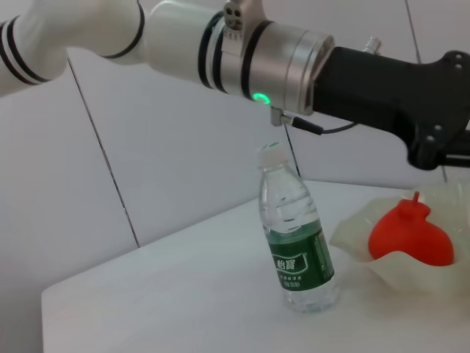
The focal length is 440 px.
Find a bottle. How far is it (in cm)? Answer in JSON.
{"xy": [295, 232], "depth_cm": 44.5}
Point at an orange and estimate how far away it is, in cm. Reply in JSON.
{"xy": [409, 235], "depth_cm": 46.6}
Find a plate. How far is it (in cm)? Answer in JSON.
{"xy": [352, 238], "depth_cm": 51.3}
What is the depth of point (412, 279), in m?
0.41
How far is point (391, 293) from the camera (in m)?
0.46
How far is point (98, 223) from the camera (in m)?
0.89
